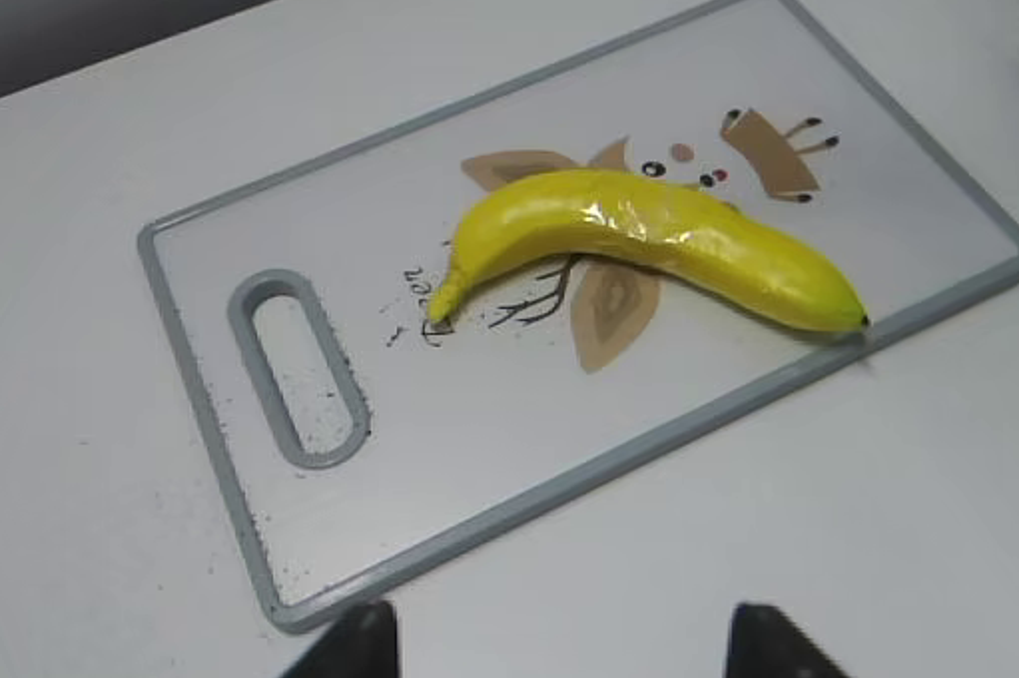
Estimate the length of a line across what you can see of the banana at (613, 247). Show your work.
Real span ~ 15.3 cm
Edges: (451, 244), (820, 253)
Apparent span = sqrt((820 - 451)**2 + (253 - 244)**2) = 369 px
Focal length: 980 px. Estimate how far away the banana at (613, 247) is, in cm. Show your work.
Distance = focal length * real span / apparent span = 980 * 15.3 / 369 = 40.6 cm
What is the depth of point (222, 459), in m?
0.404
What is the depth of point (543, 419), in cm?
39.8
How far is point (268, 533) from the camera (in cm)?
38.5
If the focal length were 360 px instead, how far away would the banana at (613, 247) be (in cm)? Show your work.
Distance = focal length * real span / apparent span = 360 * 15.3 / 369 = 14.9 cm
